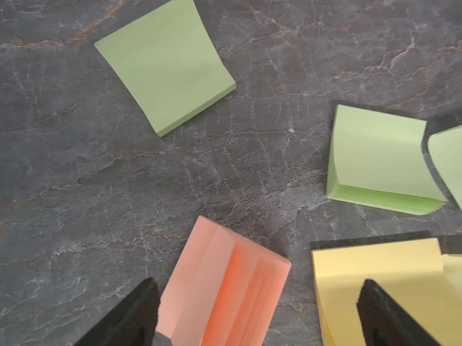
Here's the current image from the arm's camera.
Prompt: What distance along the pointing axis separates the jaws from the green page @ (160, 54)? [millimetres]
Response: Close to 137 mm.

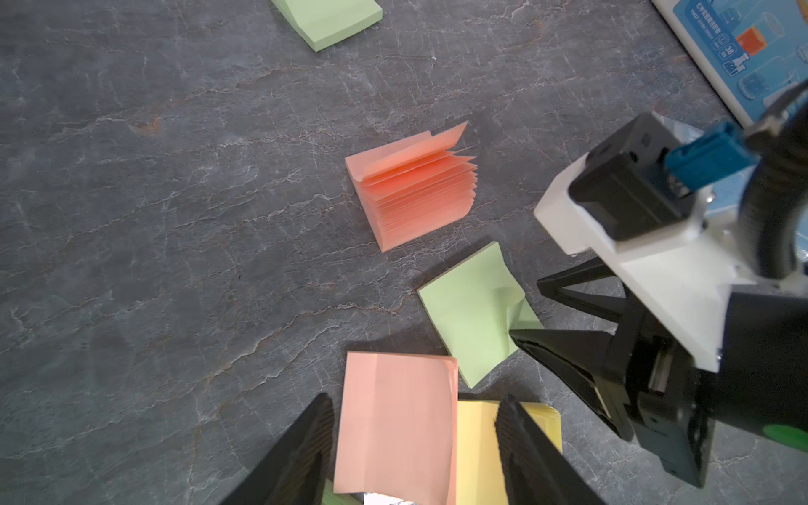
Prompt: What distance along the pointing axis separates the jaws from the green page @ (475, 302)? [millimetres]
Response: Close to 120 mm.

